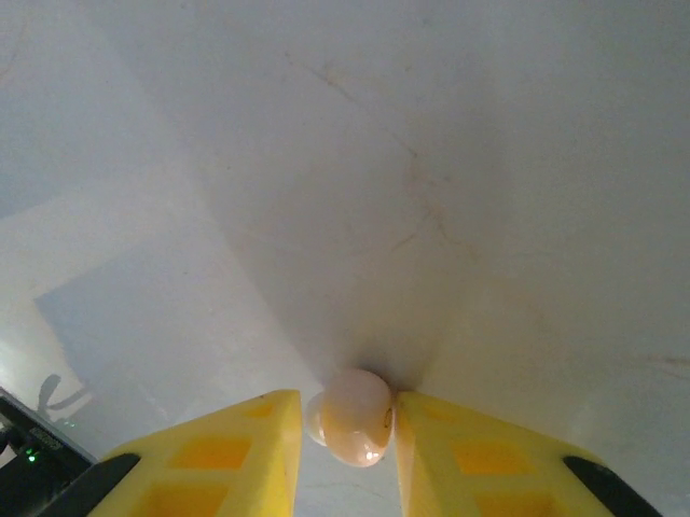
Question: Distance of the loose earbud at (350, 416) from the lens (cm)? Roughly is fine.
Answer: 8 centimeters

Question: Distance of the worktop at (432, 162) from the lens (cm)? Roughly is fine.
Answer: 6 centimeters

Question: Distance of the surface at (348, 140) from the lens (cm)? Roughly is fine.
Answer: 7 centimeters

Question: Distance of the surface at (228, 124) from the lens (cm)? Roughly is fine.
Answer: 8 centimeters

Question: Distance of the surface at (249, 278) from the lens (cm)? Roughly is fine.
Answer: 10 centimeters

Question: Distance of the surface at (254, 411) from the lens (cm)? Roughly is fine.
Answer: 8 centimeters

